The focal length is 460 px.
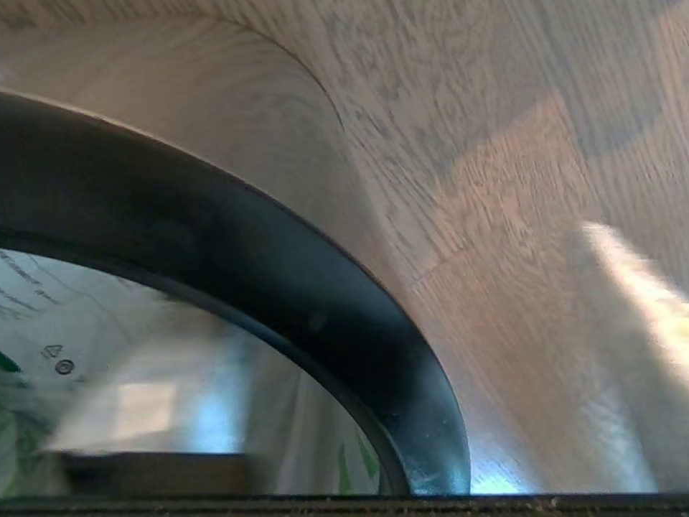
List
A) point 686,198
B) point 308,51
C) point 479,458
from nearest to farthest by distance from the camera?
point 308,51, point 686,198, point 479,458

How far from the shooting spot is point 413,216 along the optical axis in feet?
1.483

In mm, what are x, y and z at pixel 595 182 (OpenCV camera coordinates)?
(265, -81, 467)

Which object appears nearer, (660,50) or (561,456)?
(660,50)

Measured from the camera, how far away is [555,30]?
397mm

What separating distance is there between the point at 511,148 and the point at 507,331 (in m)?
0.217

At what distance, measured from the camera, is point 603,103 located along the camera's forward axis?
43.2cm

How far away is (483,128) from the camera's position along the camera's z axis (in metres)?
0.426

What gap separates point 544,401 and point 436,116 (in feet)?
1.369

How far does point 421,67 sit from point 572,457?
60.6 cm

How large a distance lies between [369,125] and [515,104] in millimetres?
140

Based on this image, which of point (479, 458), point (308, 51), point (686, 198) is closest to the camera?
point (308, 51)

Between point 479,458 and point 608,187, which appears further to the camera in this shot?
point 479,458

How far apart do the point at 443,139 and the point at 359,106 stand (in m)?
0.084

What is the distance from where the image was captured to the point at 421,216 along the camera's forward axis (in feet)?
1.487

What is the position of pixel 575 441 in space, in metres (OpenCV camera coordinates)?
(0.342, 0.271, 0.652)

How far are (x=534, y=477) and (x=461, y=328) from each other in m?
0.329

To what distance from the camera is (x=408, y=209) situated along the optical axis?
44.8 centimetres

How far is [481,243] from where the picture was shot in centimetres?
47.7

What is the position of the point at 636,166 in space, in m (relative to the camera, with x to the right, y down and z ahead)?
(0.310, -0.098, 0.466)

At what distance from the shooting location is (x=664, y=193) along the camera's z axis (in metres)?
0.485

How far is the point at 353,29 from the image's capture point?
38.0 cm
